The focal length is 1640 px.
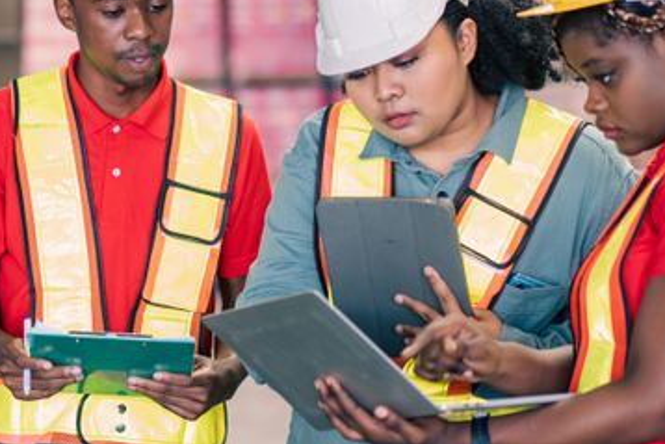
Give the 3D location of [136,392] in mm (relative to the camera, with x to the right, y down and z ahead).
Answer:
(-345, 301, 2887)

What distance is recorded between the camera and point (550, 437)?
217 cm

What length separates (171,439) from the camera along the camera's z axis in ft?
9.65

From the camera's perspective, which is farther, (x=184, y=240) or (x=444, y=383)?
(x=184, y=240)

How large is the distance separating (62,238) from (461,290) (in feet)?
3.02

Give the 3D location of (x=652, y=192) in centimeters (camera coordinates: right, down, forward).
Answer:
(42, -4, 218)

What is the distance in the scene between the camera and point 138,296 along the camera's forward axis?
9.94 feet

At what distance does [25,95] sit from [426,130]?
90 centimetres

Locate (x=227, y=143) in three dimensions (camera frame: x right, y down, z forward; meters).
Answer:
(-0.20, -0.15, 3.11)

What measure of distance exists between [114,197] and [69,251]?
5.3 inches

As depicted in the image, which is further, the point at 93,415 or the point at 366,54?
the point at 93,415

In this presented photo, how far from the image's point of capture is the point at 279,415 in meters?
9.47

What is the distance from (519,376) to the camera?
238 centimetres

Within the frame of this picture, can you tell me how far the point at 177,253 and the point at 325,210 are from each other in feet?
2.34

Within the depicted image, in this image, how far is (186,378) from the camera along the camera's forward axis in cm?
286

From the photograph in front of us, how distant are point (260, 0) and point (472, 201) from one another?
42.0 feet

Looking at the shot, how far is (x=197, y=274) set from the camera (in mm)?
3032

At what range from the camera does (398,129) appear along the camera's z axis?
254 cm

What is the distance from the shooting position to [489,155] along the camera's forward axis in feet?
8.43

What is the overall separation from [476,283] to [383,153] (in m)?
0.26

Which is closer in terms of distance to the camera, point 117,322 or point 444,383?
point 444,383
